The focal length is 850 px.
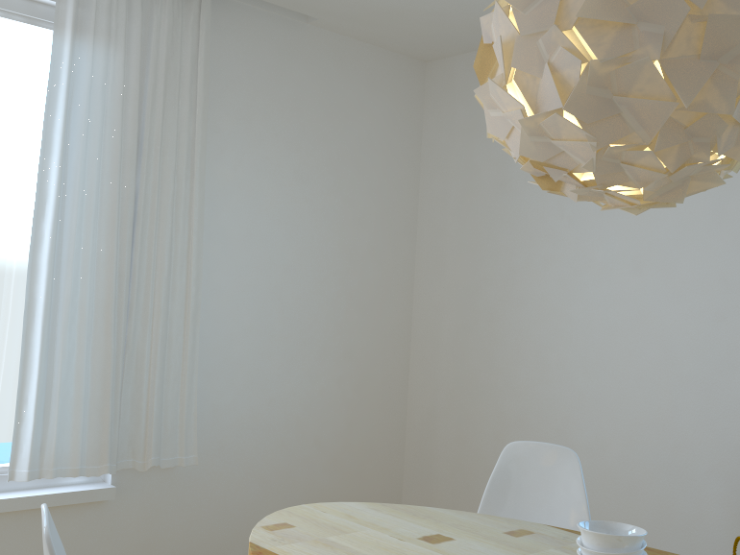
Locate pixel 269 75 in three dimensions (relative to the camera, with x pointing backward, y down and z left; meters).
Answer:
(-3.99, -0.96, 0.48)

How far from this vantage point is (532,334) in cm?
408

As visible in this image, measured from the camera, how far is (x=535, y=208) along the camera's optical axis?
13.5ft

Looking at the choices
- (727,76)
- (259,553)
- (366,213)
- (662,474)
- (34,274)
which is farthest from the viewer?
(366,213)

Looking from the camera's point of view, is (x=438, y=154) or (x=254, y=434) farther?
(x=438, y=154)

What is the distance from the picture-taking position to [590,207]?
3.88 m

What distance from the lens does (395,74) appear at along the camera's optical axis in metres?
4.55

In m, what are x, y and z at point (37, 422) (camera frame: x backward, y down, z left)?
(-3.19, 0.54, 1.25)

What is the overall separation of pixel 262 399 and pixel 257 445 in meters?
0.21

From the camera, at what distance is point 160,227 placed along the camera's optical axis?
11.6ft

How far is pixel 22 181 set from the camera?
3309 millimetres

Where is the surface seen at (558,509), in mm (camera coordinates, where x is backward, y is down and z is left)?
(-2963, 790, -643)

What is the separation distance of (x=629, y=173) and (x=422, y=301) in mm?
2967

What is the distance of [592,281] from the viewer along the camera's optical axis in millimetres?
3855

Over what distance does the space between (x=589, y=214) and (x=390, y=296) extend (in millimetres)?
1178

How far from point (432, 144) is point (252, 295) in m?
1.38

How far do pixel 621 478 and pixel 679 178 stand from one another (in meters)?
2.31

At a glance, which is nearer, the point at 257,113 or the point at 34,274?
the point at 34,274

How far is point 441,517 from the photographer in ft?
8.53

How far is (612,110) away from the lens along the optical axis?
1593 mm

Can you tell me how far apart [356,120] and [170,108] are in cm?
111

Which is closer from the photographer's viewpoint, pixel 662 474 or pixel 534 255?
pixel 662 474

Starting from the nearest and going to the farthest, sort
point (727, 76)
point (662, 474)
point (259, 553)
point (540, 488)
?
point (727, 76), point (259, 553), point (540, 488), point (662, 474)
